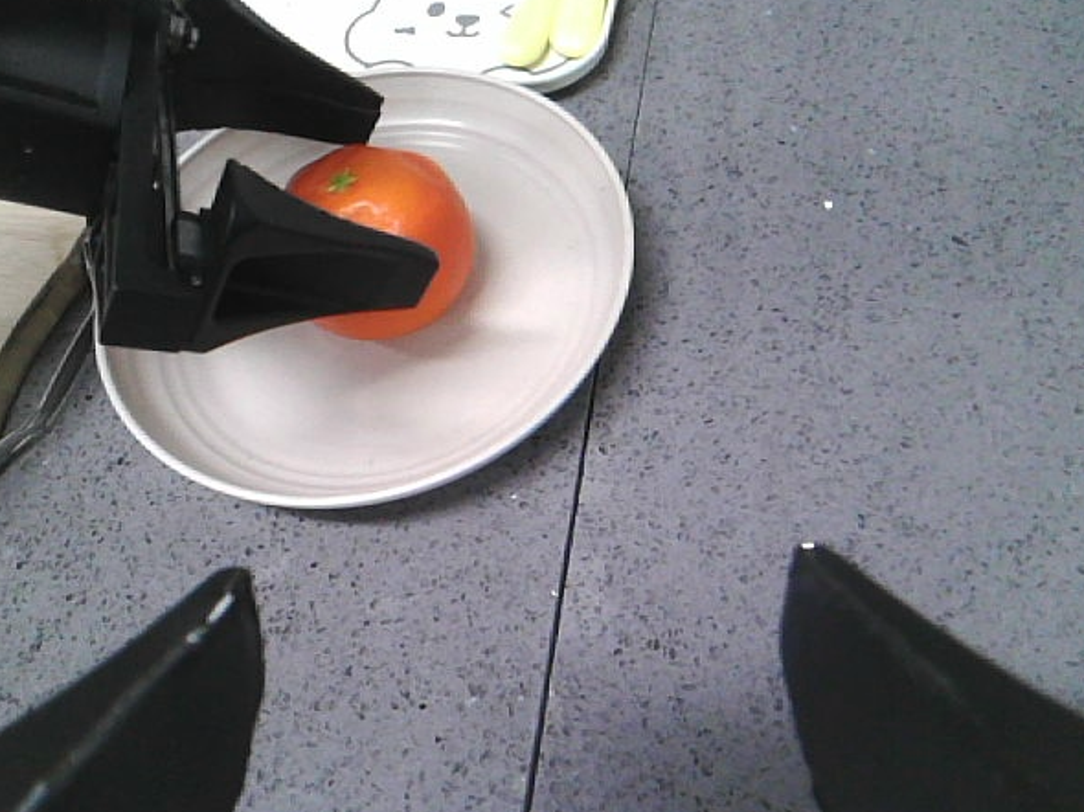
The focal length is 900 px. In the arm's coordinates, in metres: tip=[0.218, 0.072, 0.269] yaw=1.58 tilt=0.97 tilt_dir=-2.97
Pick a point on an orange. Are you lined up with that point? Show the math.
Orange: pixel (386, 188)
Where the gripper would land if lowered vertically: (669, 805)
Error right in the picture ≈ -0.062 m
Error up in the picture ≈ 0.176 m
Picture right, in the arm's axes = (cos(yaw), sin(yaw)) = (cos(1.58), sin(1.58)) = (-0.009, 1.000)
Picture up, in the arm's axes = (-sin(yaw), cos(yaw)) = (-1.000, -0.009)
Move = error right * picture right + error up * picture up = -0.062 * (-0.009, 1.000) + 0.176 * (-1.000, -0.009) = (-0.175, -0.064) m
Goal = tip + move = (0.218, 0.072) + (-0.175, -0.064) = (0.043, 0.008) m
Distance to move = sqrt((-0.175)^2 + (-0.064)^2) = 0.186 m
Lined up (within 0.02 m)? 0.186 >= 0.02, so no
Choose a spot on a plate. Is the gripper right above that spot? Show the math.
Plate: pixel (296, 416)
Where the gripper would land if lowered vertically: (669, 805)
Error right in the picture ≈ -0.115 m
Error up in the picture ≈ 0.130 m
Picture right, in the arm's axes = (cos(yaw), sin(yaw)) = (cos(1.58), sin(1.58)) = (-0.009, 1.000)
Picture up, in the arm's axes = (-sin(yaw), cos(yaw)) = (-1.000, -0.009)
Move = error right * picture right + error up * picture up = -0.115 * (-0.009, 1.000) + 0.130 * (-1.000, -0.009) = (-0.129, -0.116) m
Goal = tip + move = (0.218, 0.072) + (-0.129, -0.116) = (0.089, -0.044) m
Distance to move = sqrt((-0.129)^2 + (-0.116)^2) = 0.173 m
Lined up (within 0.02 m)? 0.173 >= 0.02, so no
